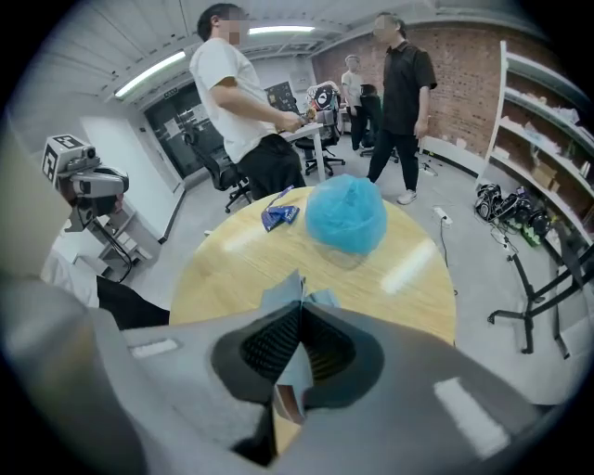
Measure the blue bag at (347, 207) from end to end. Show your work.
Real size ≈ 13.0 cm
Edges: (340, 249), (353, 177)
Size in the image = √((353 - 340)² + (249 - 177)²) = 73 px
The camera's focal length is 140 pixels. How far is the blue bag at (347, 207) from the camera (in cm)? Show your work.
Distance = focal length × real size / size in the image = 140 × 13.0 / 73 = 24.9 cm
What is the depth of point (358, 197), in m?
0.219
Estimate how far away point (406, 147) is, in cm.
95.3
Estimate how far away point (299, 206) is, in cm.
37.9
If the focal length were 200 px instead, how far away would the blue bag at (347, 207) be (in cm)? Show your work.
Distance = focal length × real size / size in the image = 200 × 13.0 / 73 = 35.6 cm
